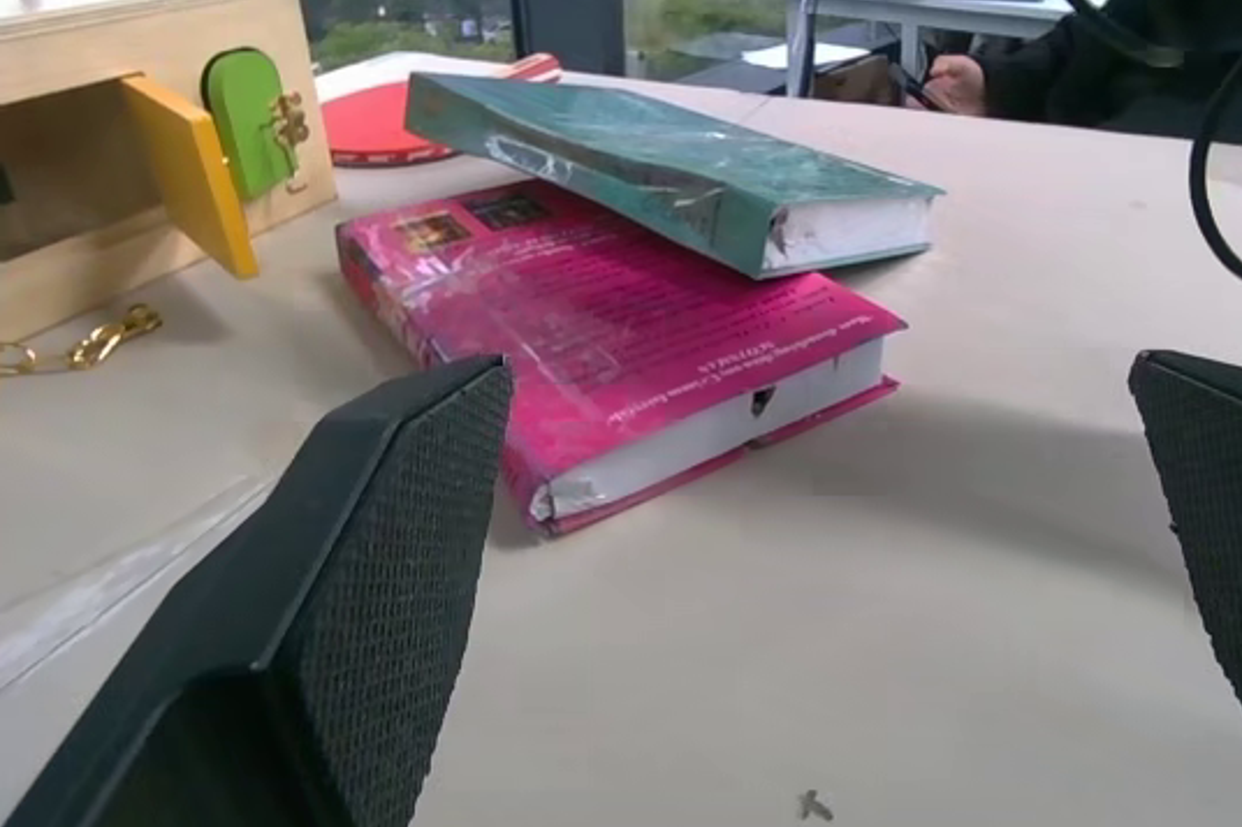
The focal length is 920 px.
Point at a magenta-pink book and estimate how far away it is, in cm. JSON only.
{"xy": [626, 332], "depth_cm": 34.5}
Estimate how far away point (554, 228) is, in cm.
43.0
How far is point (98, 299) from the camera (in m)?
0.393
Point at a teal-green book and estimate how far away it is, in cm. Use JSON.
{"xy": [670, 174], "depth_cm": 38.6}
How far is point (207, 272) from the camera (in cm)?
43.3
